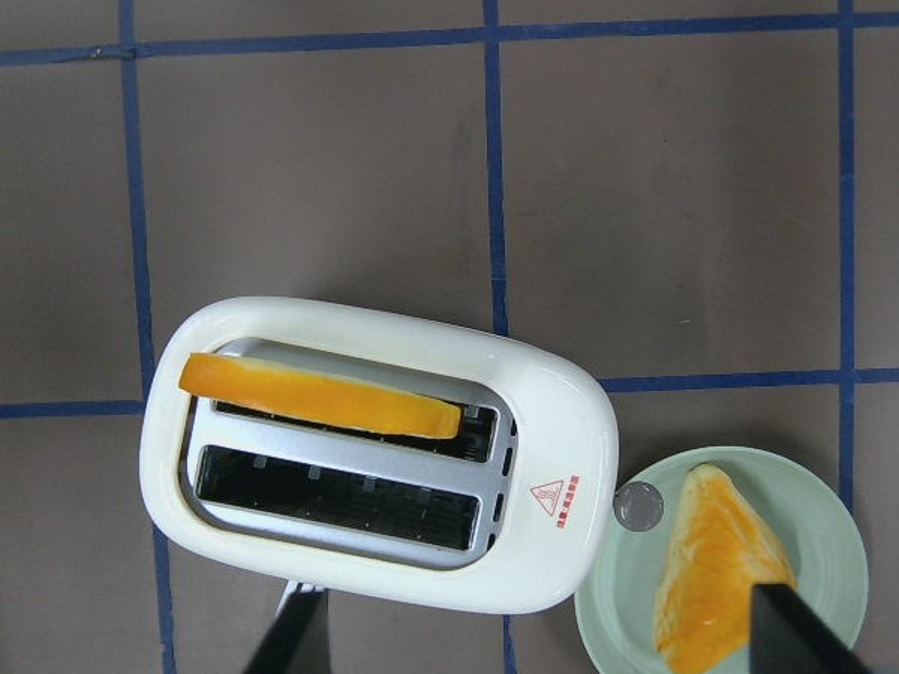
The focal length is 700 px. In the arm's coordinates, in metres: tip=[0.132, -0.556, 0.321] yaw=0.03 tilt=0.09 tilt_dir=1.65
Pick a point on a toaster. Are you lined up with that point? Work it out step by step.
Toaster: at (487, 518)
Going straight down, the gripper lands at: (511, 469)
Gap right in the image ≈ -0.012 m
Gap up in the image ≈ -0.023 m
Image right, in the arm's axes = (cos(yaw), sin(yaw)) = (cos(0.03), sin(0.03)) = (1.000, 0.030)
Image up, in the arm's axes = (-sin(yaw), cos(yaw)) = (-0.030, 1.000)
Move = gap right · image right + gap up · image up = -0.012 · (1.000, 0.030) + (-0.023) · (-0.030, 1.000) = (-0.011, -0.023) m
Target = tip + move = (0.132, -0.556) + (-0.011, -0.023) = (0.121, -0.579) m
Length of the move = √((-0.011)² + (-0.023)²) = 0.025 m
Lined up (within 0.02 m)? 0.025 ≥ 0.02, so no
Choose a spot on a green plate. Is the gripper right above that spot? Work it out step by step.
Green plate: at (794, 501)
Going straight down, the gripper lands at: (511, 469)
Gap right in the image ≈ 0.197 m
Gap up in the image ≈ -0.055 m
Image right, in the arm's axes = (cos(yaw), sin(yaw)) = (cos(0.03), sin(0.03)) = (1.000, 0.030)
Image up, in the arm's axes = (-sin(yaw), cos(yaw)) = (-0.030, 1.000)
Move = gap right · image right + gap up · image up = 0.197 · (1.000, 0.030) + (-0.055) · (-0.030, 1.000) = (0.199, -0.049) m
Target = tip + move = (0.132, -0.556) + (0.199, -0.049) = (0.331, -0.605) m
Length of the move = √(0.199² + (-0.049)²) = 0.205 m
Lined up (within 0.02 m)? 0.205 ≥ 0.02, so no
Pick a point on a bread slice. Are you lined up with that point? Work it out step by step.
Bread slice: at (724, 551)
Going straight down, the gripper lands at: (511, 469)
Gap right in the image ≈ 0.137 m
Gap up in the image ≈ -0.077 m
Image right, in the arm's axes = (cos(yaw), sin(yaw)) = (cos(0.03), sin(0.03)) = (1.000, 0.030)
Image up, in the arm's axes = (-sin(yaw), cos(yaw)) = (-0.030, 1.000)
Move = gap right · image right + gap up · image up = 0.137 · (1.000, 0.030) + (-0.077) · (-0.030, 1.000) = (0.139, -0.073) m
Target = tip + move = (0.132, -0.556) + (0.139, -0.073) = (0.271, -0.629) m
Length of the move = √(0.139² + (-0.073)²) = 0.157 m
Lined up (within 0.02 m)? 0.157 ≥ 0.02, so no
